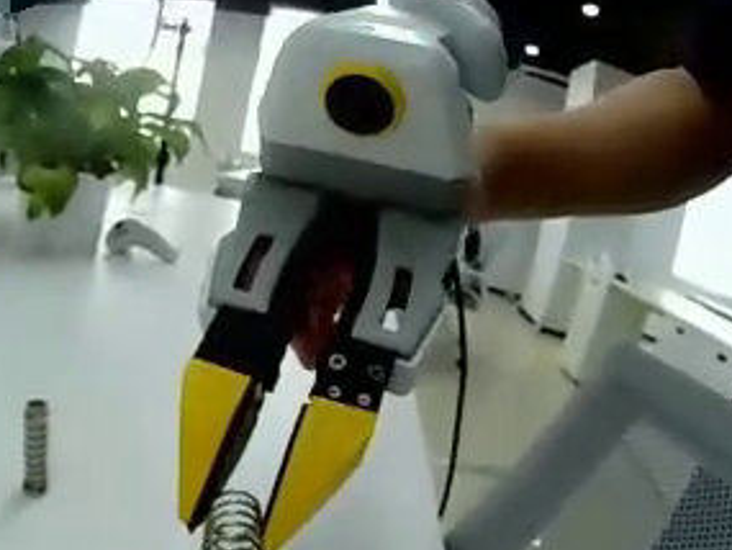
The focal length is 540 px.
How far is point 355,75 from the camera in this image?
16.1cm

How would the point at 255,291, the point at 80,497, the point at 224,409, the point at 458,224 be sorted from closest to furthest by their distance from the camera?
the point at 224,409 < the point at 255,291 < the point at 458,224 < the point at 80,497

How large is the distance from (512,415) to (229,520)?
284.8cm

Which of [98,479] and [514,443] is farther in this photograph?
[514,443]

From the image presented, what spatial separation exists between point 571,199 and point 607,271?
3785mm

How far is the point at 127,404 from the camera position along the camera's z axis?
1.194 feet

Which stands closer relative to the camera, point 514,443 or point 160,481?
point 160,481

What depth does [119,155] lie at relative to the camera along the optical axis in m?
0.72

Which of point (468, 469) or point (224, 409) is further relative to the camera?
point (468, 469)

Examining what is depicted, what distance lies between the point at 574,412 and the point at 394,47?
0.24 meters

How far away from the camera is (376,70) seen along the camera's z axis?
0.16 m

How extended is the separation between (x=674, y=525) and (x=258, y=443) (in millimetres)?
278

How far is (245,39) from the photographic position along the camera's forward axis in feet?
15.45

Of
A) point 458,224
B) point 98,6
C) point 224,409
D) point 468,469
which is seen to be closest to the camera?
point 224,409

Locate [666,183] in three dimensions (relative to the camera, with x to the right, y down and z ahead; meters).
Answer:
(0.215, -0.066, 0.338)

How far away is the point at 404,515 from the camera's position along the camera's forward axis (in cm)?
32.7

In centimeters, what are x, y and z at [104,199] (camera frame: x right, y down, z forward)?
(-38.8, -12.0, 74.4)

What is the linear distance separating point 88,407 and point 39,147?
48.2 centimetres

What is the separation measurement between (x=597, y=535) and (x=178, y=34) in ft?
8.30

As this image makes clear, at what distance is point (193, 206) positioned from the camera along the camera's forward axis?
4.816ft

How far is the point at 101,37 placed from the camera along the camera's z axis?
4462mm

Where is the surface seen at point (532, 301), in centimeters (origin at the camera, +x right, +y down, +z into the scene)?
(154.7, 22.3, 483.6)

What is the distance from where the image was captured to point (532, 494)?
0.993 ft
